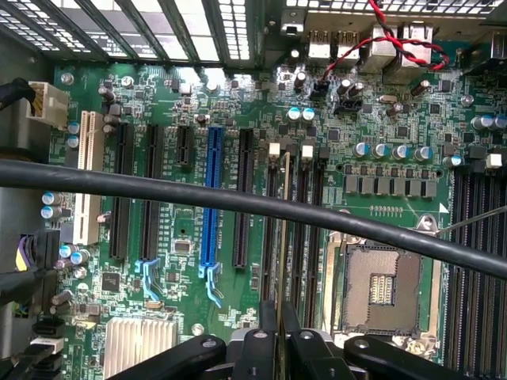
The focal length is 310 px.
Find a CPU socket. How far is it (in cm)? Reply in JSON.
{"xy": [381, 285], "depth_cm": 20.7}
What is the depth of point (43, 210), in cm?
20.3
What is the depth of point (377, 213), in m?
0.208
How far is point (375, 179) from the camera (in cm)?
20.6
